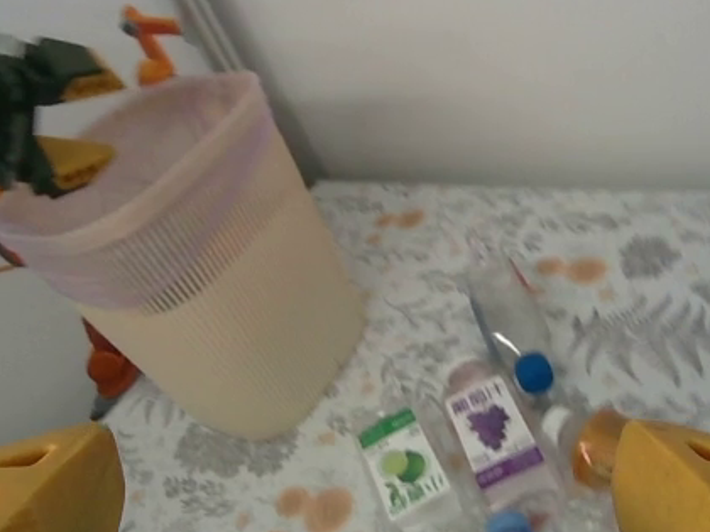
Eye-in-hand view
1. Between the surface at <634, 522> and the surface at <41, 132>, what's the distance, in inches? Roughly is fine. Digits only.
33
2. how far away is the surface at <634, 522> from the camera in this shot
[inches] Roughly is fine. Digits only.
4
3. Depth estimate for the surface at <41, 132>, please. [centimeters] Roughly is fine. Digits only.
80
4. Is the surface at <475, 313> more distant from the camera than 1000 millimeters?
No
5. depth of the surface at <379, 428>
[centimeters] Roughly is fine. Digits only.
58
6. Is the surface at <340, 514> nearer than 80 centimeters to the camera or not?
Yes
